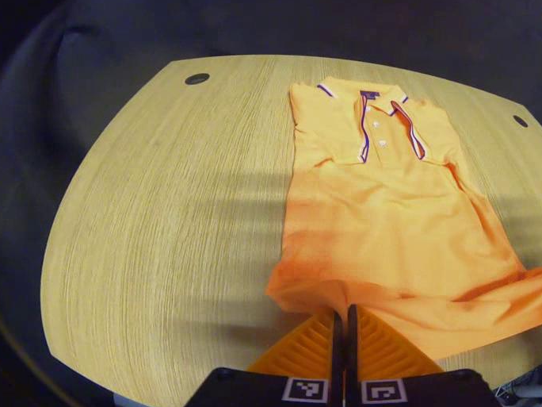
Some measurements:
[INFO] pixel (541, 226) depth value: 23.4 cm
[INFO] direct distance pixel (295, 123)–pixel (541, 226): 46.6 cm
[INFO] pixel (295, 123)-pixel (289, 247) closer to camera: Pixel (289, 247)
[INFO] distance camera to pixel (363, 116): 35.5 cm
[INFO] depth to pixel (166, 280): 25.5 cm
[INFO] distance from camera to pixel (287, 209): 28.7 cm
